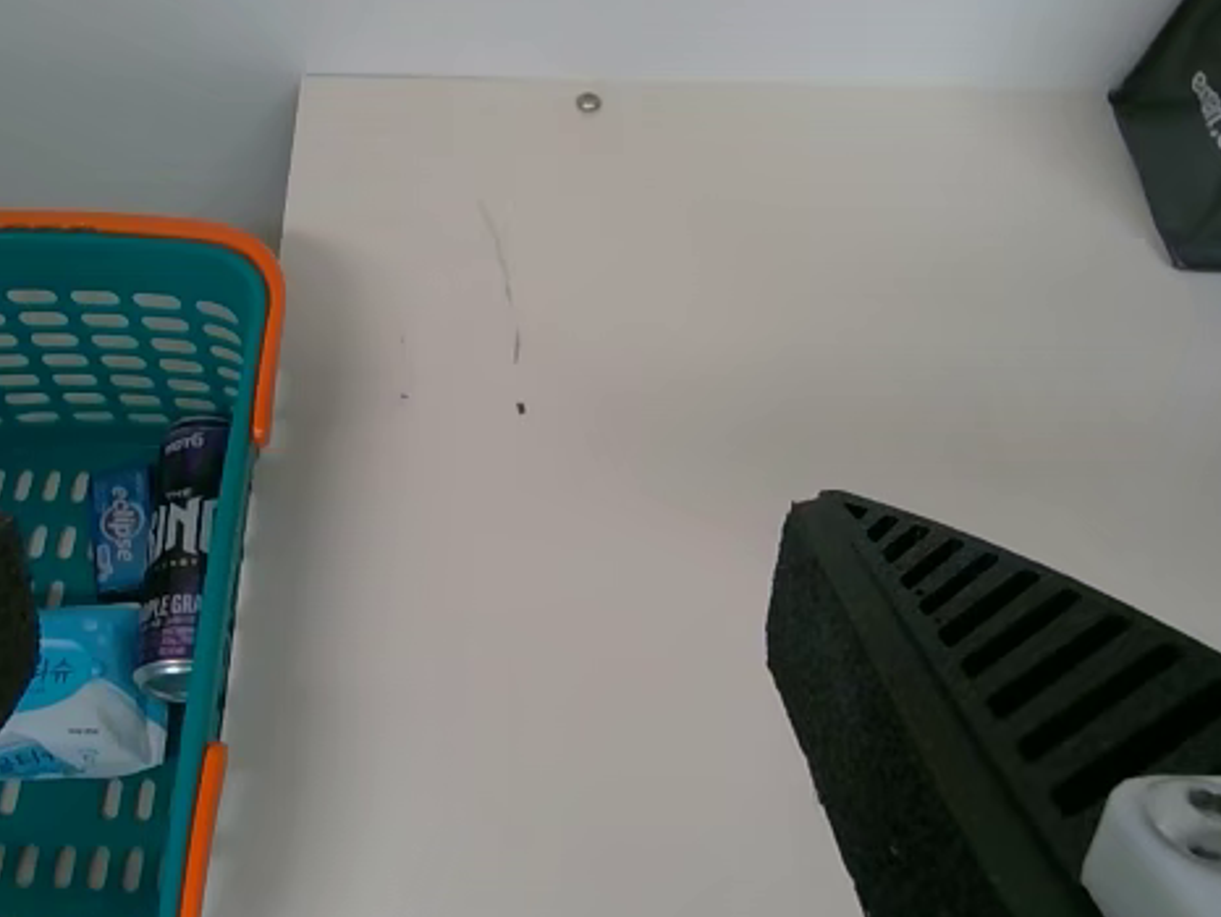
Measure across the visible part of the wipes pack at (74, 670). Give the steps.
Physical span ≈ 8.7 cm
Edge pixels: (74, 609), (74, 776)
Span in the image = 776 - 609 = 167 px
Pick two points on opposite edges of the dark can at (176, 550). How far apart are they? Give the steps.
Physical span ≈ 15.7 cm
Edge pixels: (154, 695), (197, 418)
Span in the image = √((197 - 154)² + (695 - 418)²) = 280 px
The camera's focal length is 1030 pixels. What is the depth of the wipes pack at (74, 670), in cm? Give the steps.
Depth = focal length · physical span / span in the image = 1030 · 8.7 / 167 = 53.7 cm
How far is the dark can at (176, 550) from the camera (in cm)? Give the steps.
Depth = focal length · physical span / span in the image = 1030 · 15.7 / 280 = 57.8 cm
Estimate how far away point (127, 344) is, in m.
0.569
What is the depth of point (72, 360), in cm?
58.1
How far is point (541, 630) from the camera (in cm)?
45.3
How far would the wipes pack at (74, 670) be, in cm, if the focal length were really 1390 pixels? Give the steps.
Depth = focal length · physical span / span in the image = 1390 · 8.7 / 167 = 72.4 cm
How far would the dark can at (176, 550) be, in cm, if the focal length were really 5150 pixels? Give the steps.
Depth = focal length · physical span / span in the image = 5150 · 15.7 / 280 = 288.8 cm
